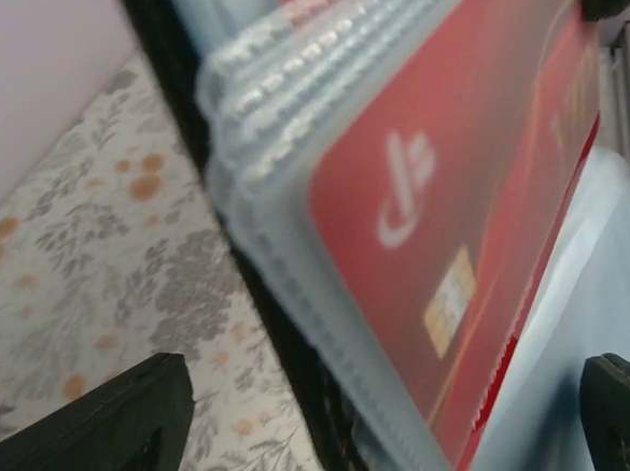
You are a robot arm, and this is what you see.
(1) how far r the fingers from the reddish credit card at [444, 174]
[a] 2.9 cm
[b] 1.5 cm
[c] 5.6 cm
Solution: [c]
